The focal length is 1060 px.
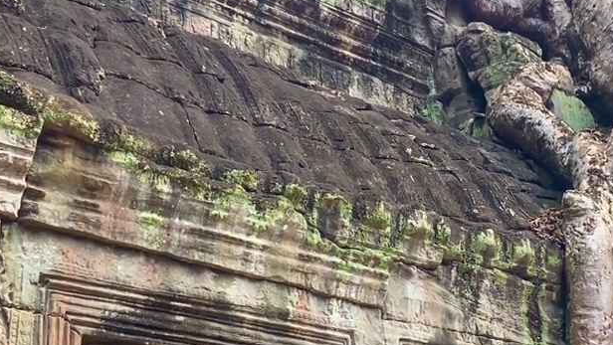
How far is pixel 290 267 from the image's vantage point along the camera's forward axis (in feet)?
11.4

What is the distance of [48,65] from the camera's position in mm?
3320

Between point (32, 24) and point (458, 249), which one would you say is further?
point (458, 249)

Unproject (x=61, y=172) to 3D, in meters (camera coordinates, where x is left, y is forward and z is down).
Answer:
(0.69, 2.97, 0.00)

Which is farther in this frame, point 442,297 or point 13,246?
point 442,297

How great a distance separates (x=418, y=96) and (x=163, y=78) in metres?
2.45

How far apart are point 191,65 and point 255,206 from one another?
910mm

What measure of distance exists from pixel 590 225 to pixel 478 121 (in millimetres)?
1390

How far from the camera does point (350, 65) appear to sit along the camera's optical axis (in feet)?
18.7

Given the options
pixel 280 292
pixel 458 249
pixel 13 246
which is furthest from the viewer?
pixel 458 249

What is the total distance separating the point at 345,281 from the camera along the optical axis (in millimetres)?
3664

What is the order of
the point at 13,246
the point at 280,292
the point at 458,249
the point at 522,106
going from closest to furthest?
the point at 13,246
the point at 280,292
the point at 458,249
the point at 522,106

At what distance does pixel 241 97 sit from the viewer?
405cm

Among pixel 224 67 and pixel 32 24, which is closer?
pixel 32 24

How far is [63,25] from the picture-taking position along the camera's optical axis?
3.67 m

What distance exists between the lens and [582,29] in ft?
20.3

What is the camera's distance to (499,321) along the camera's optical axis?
13.8 ft

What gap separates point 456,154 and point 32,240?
2.53 metres

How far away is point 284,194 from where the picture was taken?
3454 mm

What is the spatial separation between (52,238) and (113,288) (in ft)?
0.75

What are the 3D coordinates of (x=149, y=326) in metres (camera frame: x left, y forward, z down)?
(0.46, 3.11, 0.45)

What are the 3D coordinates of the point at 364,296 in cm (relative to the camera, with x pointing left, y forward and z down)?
(-21, 373, 44)

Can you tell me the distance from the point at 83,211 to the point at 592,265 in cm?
233
